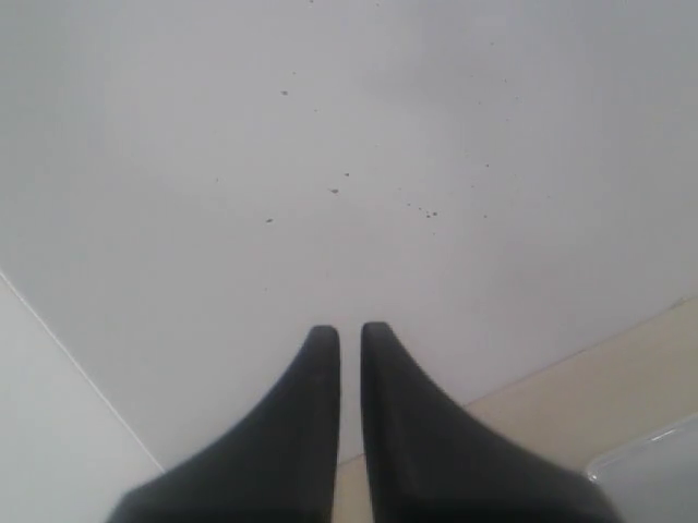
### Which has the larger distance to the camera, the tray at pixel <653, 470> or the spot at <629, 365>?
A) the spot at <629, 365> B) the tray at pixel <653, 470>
A

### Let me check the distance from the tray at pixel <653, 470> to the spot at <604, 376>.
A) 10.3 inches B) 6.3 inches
B

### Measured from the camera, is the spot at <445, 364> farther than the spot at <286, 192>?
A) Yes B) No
A

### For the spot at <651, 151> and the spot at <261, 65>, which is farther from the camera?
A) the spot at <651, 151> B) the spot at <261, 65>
A

